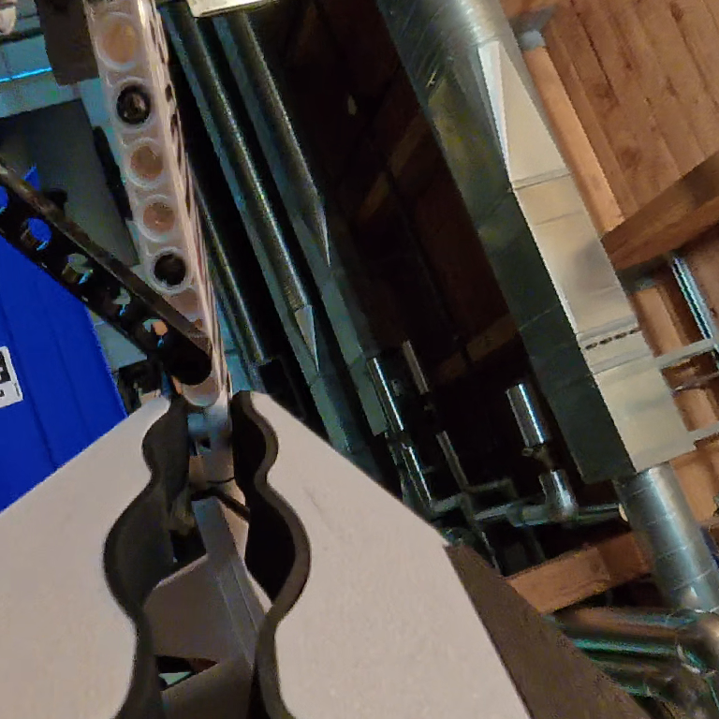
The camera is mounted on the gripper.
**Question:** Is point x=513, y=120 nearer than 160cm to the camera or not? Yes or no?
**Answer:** No

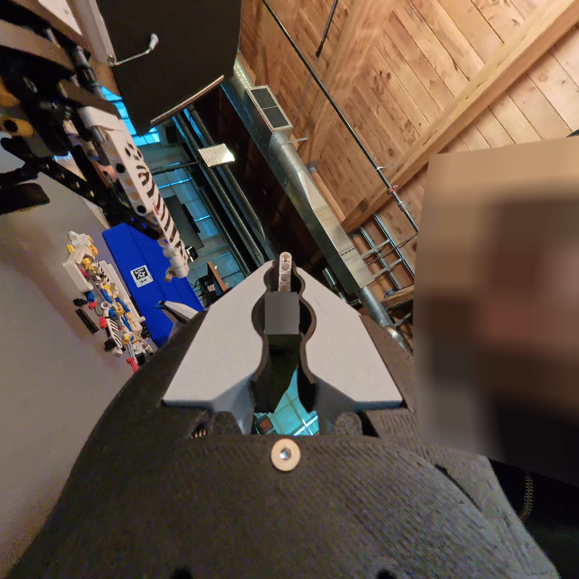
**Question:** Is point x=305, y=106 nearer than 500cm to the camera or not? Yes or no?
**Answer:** Yes

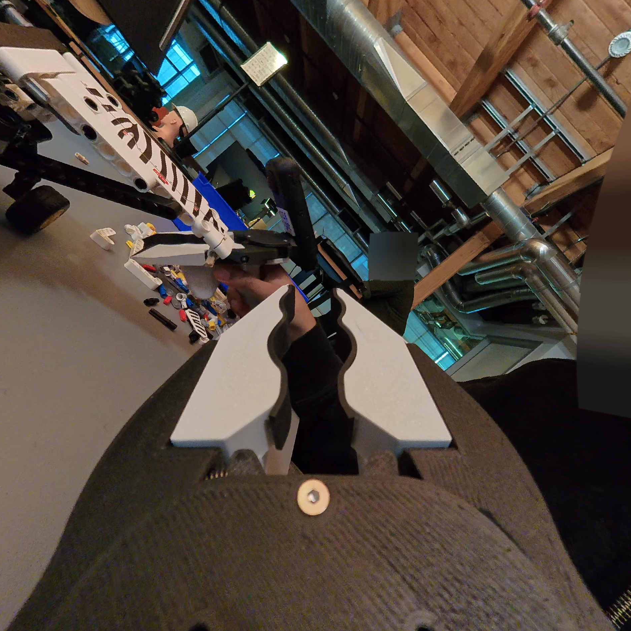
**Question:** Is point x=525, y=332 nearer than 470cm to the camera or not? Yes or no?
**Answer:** Yes

